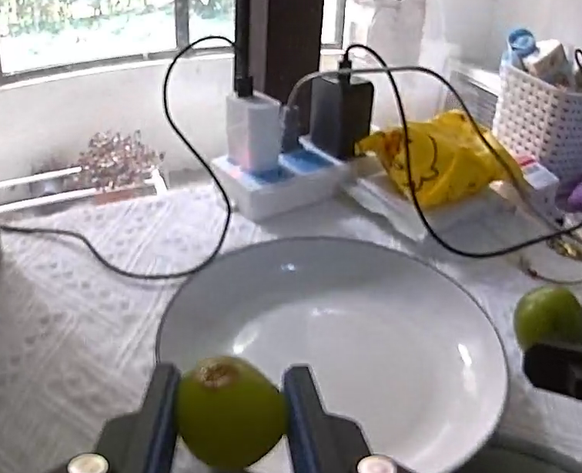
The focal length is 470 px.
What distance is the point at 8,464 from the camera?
0.174m

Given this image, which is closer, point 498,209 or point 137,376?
point 137,376

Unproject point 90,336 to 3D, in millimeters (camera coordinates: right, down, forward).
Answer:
(-115, 57, 251)

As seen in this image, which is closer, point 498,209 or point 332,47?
point 498,209

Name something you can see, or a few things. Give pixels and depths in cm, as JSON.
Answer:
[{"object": "white plate", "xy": [385, 290], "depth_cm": 28.9}]

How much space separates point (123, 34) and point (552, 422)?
6.159ft

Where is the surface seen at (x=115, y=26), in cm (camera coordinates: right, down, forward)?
(-66.2, -83.6, 162.8)

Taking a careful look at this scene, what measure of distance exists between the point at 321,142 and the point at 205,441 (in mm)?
346

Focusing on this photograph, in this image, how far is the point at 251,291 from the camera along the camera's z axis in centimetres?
27.7

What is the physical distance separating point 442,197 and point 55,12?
5.616ft

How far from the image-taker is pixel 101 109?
5.387 feet

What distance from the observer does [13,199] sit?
5.249ft

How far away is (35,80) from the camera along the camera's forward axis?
150.4cm

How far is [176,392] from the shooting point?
105 millimetres

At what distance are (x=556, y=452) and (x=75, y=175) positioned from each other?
1658 mm

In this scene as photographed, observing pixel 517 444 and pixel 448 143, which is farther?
pixel 448 143

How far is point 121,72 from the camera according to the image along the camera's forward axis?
5.361ft

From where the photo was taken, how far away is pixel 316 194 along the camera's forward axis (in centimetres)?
39.3
